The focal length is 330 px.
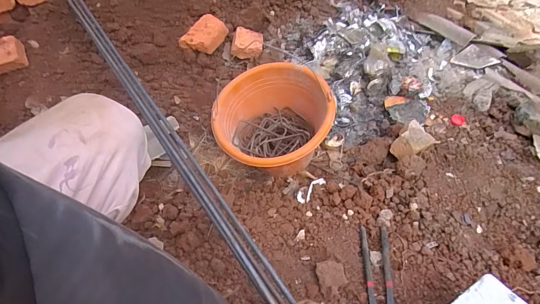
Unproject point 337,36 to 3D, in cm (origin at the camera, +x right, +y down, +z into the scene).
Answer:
(18.8, -32.3, 92.1)

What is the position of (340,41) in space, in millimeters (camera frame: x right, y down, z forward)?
(195, -308, 916)

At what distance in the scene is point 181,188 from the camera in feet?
2.480

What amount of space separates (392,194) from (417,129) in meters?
0.170

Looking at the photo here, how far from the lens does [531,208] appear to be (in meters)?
0.630

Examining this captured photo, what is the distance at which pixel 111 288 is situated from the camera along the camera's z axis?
0.227 m

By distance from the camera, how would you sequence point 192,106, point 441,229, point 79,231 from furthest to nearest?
point 192,106 → point 441,229 → point 79,231

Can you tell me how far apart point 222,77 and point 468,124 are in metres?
0.646

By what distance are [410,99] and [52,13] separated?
989 millimetres

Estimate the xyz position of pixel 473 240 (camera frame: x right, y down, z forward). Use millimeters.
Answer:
(378, 164, 611)

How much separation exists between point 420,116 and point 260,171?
0.413 m

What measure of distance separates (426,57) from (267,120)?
1.765ft

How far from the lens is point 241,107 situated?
0.759m

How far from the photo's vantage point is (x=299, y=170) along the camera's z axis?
2.489 feet

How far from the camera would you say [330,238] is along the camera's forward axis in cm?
63.6

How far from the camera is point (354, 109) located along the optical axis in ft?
2.866

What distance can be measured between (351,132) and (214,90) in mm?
385

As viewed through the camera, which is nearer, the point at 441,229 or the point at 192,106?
the point at 441,229

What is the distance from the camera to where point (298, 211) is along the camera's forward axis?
701 mm

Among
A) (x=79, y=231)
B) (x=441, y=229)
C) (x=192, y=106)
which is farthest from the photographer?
(x=192, y=106)

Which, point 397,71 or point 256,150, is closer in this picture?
point 256,150

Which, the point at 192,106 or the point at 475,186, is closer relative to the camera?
the point at 475,186

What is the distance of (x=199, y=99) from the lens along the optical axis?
2.881 feet
